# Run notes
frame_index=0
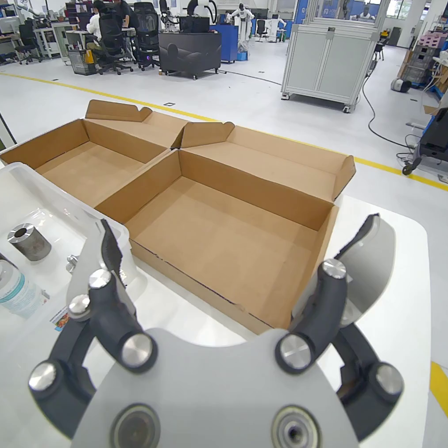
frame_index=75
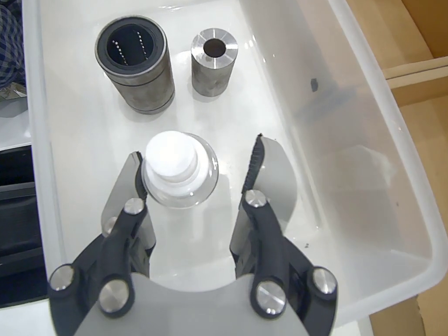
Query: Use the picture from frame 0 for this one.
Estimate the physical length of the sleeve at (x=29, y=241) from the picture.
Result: 6.3 cm
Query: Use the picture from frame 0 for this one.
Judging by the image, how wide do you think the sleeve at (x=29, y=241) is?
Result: 3.8 cm
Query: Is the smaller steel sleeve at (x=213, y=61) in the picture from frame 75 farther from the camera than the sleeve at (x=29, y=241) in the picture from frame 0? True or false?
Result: false
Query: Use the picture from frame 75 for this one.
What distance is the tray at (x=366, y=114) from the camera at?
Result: 12.0 cm
